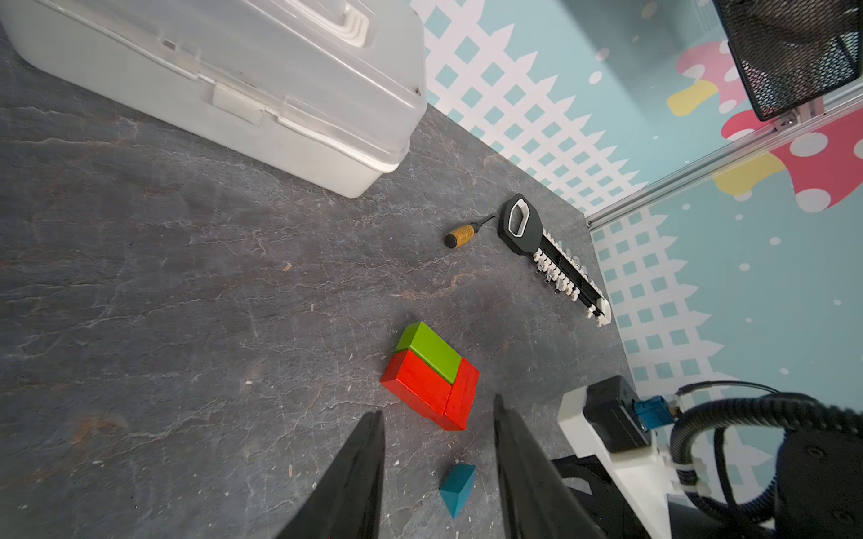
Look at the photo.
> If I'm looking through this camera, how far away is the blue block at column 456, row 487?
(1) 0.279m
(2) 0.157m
(1)
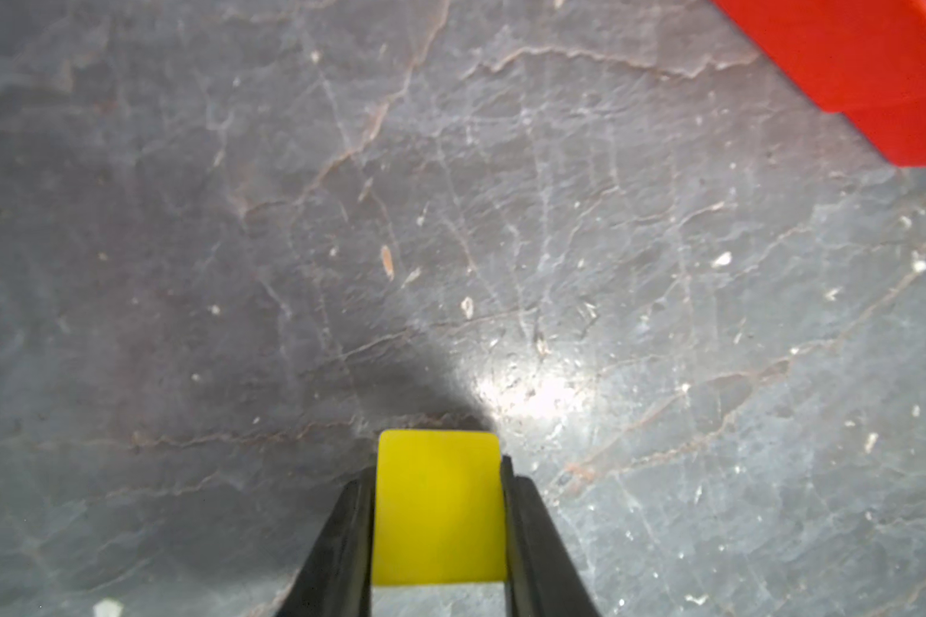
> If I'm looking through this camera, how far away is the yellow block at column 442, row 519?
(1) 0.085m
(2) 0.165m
(1)
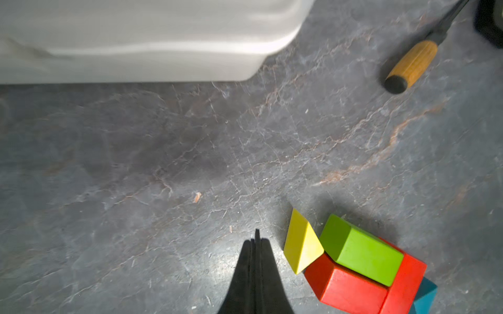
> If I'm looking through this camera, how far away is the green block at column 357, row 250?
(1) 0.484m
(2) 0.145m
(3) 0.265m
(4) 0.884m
(2)
